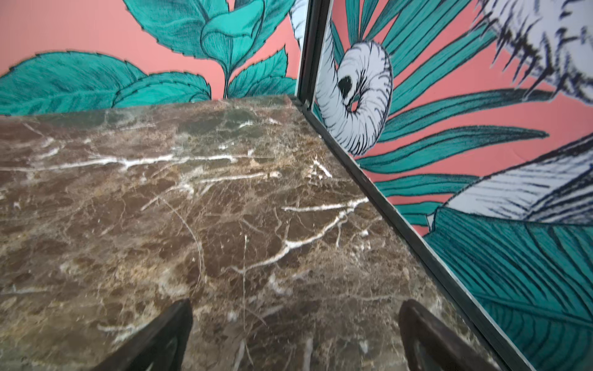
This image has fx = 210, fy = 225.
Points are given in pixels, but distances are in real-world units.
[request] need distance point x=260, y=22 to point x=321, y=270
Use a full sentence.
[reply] The estimated distance from point x=321, y=270 to point x=260, y=22 is 16.4 in.
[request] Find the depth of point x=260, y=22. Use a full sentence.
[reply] Point x=260, y=22 has a depth from the camera of 15.2 in.
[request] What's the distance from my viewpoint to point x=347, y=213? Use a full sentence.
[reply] Point x=347, y=213 has a depth from the camera of 10.2 in.
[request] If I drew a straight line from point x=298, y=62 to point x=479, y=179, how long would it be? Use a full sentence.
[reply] The Euclidean distance from point x=298, y=62 to point x=479, y=179 measures 15.5 in.
